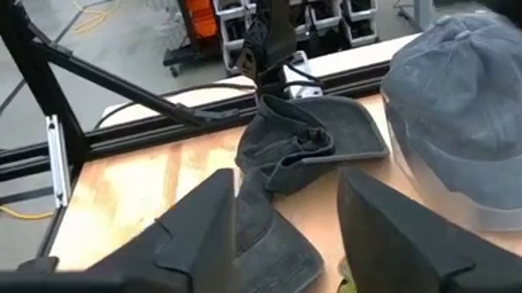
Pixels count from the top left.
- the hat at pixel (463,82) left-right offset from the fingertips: 207 millimeters to the right
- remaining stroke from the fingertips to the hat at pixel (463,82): 308 millimeters
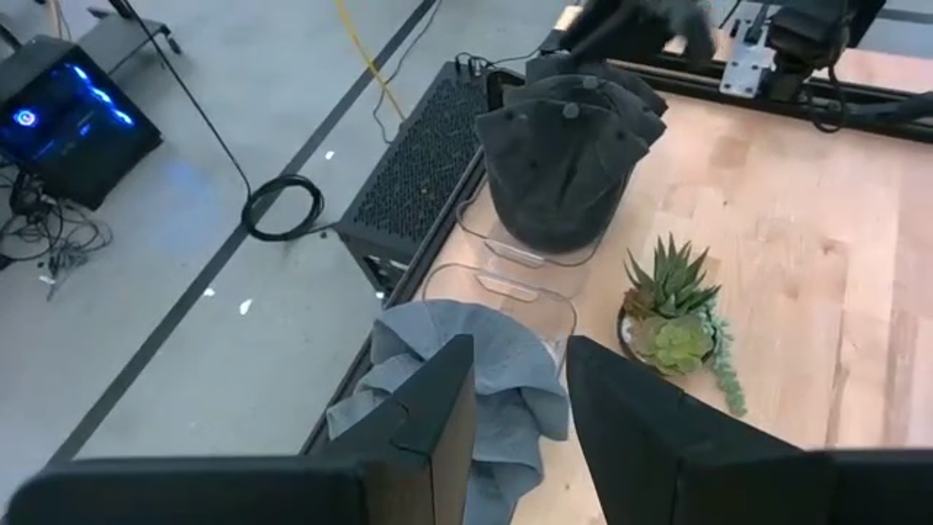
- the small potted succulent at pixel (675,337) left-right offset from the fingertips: 198 millimeters to the right
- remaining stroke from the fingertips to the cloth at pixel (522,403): 235 millimeters
